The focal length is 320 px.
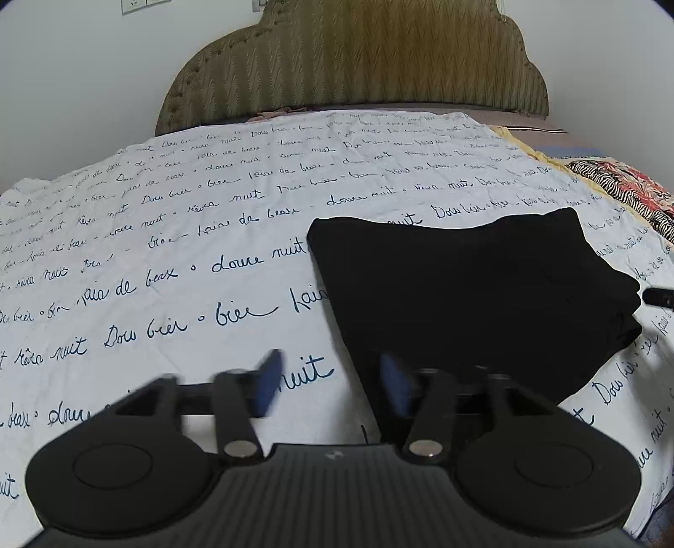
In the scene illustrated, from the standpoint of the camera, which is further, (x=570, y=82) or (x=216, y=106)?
(x=570, y=82)

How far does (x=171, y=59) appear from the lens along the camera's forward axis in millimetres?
730

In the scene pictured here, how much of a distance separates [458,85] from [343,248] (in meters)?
1.367

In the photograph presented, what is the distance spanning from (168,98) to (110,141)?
0.256m

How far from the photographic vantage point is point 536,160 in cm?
59.4

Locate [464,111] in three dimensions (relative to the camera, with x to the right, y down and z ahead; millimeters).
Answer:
(583, -764, 1180)

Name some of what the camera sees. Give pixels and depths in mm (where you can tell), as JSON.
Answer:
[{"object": "white script-printed sheet", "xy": [168, 253], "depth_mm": 292}, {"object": "black pants", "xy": [472, 295]}, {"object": "olive padded headboard", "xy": [358, 63], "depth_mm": 963}]

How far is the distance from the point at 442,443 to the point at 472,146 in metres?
0.691

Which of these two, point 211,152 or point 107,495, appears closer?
point 107,495

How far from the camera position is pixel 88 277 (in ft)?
0.883

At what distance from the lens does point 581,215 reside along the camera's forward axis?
1.321ft

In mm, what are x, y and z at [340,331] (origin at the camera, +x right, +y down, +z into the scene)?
(4, 34, 215)

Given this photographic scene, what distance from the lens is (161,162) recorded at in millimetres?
499

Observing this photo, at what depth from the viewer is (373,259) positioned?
0.267 meters

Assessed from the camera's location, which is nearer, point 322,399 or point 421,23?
point 322,399

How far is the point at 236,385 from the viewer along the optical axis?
89 millimetres

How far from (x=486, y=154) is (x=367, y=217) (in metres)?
0.412

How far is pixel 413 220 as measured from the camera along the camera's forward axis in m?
0.340
